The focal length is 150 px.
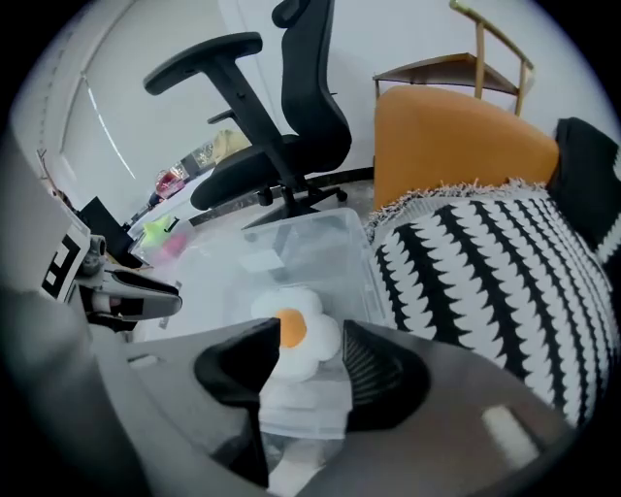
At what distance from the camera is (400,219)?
201 millimetres

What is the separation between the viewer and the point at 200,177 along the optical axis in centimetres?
86.8

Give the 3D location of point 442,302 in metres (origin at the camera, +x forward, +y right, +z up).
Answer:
(0.114, 0.134, -0.055)

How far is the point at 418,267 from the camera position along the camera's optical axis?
0.152 metres

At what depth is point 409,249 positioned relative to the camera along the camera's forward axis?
170mm

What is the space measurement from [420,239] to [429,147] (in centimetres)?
15.6

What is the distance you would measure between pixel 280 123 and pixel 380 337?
0.957m

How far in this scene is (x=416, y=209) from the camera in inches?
7.51

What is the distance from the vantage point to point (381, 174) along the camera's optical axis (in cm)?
21.0

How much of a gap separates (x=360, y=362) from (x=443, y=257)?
0.149m

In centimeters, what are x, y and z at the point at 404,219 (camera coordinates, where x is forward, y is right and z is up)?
(19.7, 14.0, 4.3)

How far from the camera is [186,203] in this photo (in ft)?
2.926

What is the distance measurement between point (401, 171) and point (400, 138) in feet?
0.174

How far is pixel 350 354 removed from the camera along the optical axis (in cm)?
8.1

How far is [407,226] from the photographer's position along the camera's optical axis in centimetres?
18.8

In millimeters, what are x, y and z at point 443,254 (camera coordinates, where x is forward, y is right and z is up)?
(135, 153, -8)
